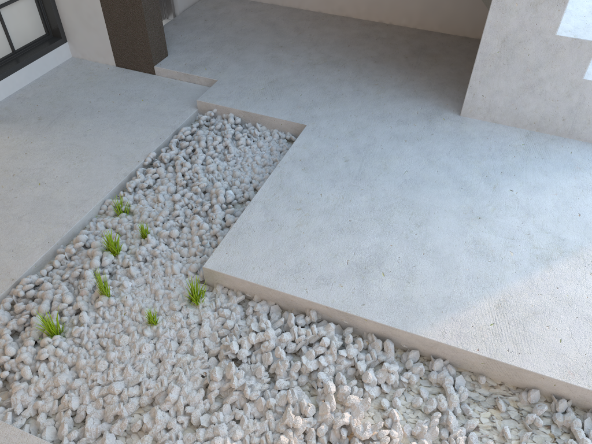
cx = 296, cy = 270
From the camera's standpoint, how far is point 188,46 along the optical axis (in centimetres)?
354

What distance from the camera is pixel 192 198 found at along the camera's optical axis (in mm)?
2528

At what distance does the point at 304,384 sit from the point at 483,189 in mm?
1352

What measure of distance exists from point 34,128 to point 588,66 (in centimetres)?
297

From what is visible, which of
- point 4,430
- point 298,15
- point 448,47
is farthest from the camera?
point 298,15

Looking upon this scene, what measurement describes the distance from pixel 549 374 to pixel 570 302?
15.0 inches

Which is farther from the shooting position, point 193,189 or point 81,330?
point 193,189

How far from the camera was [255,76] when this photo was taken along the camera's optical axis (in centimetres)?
326

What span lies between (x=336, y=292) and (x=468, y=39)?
2.67m

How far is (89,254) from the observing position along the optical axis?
7.32 feet

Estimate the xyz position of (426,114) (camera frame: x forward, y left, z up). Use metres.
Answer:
(2.97, -0.76, 0.91)

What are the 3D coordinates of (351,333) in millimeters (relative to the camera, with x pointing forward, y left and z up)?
(2026, -221, -250)

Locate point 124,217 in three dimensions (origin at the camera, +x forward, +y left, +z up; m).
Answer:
(2.42, 0.82, 0.25)

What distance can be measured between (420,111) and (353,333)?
160cm

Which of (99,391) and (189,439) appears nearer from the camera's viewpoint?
(189,439)

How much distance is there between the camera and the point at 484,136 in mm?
2820

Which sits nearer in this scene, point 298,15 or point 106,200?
point 106,200

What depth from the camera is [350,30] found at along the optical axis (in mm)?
3771

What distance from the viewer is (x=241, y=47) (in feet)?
11.7

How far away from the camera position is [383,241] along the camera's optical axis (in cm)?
223

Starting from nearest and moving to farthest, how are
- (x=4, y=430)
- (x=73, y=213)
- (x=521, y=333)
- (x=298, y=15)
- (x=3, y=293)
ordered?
(x=4, y=430), (x=521, y=333), (x=3, y=293), (x=73, y=213), (x=298, y=15)

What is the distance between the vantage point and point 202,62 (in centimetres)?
338

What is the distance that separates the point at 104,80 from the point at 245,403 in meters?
2.53
